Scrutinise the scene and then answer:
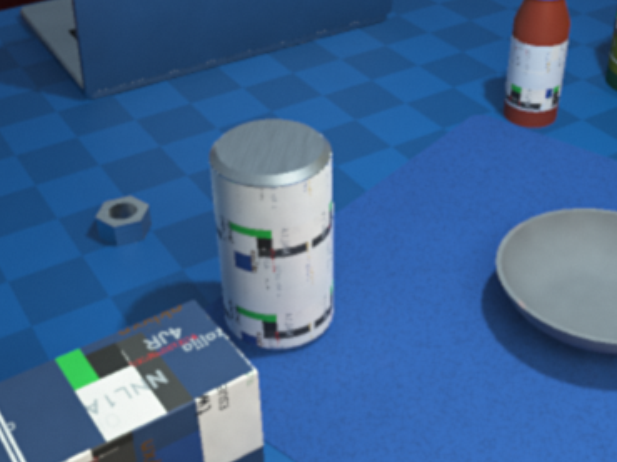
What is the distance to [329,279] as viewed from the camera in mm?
537

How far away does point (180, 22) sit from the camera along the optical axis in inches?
31.29

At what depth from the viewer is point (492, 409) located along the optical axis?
0.506 m

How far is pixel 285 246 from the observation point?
19.58 inches

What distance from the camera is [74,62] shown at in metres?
0.836
